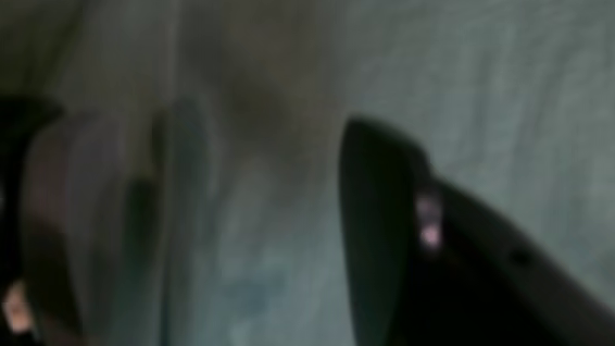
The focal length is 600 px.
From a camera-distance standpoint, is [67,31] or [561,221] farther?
[561,221]

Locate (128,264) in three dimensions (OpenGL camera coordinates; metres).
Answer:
(-0.053, -0.027, -0.169)

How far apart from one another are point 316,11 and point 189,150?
5.5 cm

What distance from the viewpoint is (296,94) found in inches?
7.12

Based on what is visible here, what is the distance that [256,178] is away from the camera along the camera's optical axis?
0.180 meters

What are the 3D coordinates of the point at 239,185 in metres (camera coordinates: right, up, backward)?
(-0.021, -0.004, -0.178)

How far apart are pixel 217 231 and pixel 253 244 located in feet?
0.039

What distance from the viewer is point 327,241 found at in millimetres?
189

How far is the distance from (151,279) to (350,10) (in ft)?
0.327

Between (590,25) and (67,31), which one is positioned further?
(590,25)

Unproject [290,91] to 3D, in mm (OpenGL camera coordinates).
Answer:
(-6, 24, -180)

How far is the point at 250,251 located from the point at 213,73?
5.5cm

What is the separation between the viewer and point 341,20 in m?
0.183

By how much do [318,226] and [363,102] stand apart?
0.040m

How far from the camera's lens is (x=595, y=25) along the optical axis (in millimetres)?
211

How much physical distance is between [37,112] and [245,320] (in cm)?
8.7

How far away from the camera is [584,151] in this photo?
0.215 meters

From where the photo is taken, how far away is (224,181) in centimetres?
17.7

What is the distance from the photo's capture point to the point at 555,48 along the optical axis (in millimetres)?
207

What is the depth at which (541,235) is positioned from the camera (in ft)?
0.700
